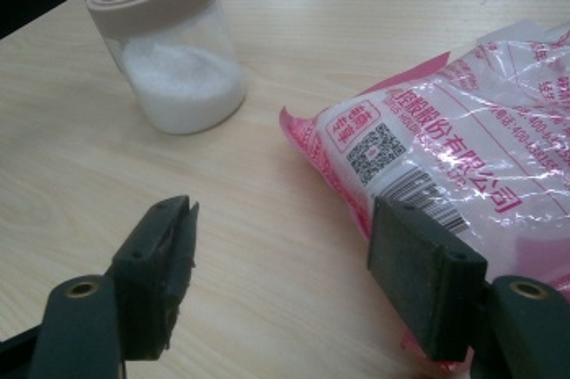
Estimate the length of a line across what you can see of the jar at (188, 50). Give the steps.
Actual size ≈ 7.2 cm
Opposite edges: (123, 72), (227, 38)
Size in the image = √((227 − 123)² + (72 − 38)²) = 109 px
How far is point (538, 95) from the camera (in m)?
0.133
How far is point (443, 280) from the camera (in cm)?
6.8
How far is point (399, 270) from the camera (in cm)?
8.5
